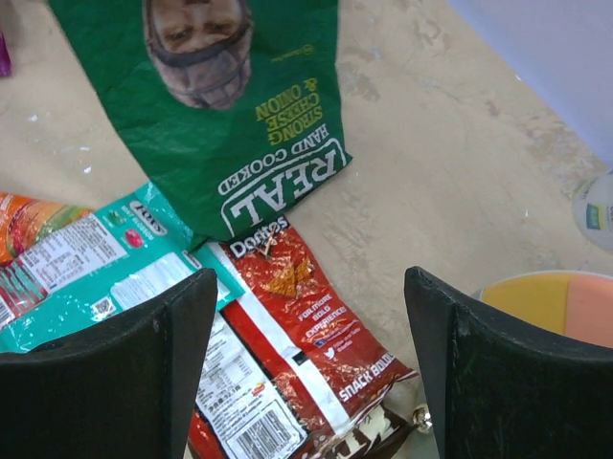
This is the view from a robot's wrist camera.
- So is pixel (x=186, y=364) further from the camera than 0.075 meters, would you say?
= yes
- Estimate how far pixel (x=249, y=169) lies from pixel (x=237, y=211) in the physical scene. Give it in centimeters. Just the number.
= 3.8
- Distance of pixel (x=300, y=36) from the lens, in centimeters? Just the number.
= 29.4
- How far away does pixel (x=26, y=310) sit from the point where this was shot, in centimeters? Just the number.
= 25.4
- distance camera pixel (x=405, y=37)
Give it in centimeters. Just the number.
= 46.2
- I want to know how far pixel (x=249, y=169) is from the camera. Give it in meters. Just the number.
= 0.316
